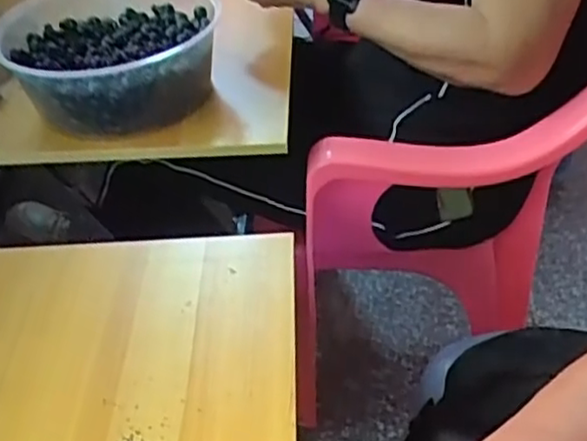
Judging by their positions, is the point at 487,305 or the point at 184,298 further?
the point at 487,305

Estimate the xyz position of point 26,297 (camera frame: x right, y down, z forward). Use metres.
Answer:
(-0.207, 0.059, 0.537)

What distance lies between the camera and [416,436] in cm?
68.7

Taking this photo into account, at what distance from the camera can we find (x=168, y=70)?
0.68 metres

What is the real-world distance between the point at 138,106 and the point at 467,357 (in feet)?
1.38

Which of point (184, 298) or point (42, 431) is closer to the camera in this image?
point (42, 431)

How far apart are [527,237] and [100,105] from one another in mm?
533

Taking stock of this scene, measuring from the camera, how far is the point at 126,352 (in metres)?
0.50

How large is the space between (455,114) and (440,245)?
0.16m

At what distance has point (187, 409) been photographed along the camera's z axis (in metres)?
0.45

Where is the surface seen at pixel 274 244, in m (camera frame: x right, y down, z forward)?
(-0.015, 0.020, 0.568)

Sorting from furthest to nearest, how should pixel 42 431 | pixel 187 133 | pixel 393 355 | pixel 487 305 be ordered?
pixel 393 355 → pixel 487 305 → pixel 187 133 → pixel 42 431

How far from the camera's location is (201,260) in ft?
1.82

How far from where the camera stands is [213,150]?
27.00 inches

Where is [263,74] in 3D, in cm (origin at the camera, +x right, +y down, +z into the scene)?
(-3.8, -18.7, 88.7)

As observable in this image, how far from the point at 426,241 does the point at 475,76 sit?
0.22 m

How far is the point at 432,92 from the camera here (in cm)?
79.1

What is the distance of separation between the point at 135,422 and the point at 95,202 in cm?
55.4

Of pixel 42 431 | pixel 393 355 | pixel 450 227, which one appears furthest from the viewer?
pixel 393 355

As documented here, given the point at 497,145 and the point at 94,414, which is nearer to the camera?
the point at 94,414

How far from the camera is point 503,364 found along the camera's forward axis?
687 millimetres

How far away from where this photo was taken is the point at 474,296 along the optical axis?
95.7 centimetres

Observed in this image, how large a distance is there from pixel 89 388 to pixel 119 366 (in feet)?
0.08
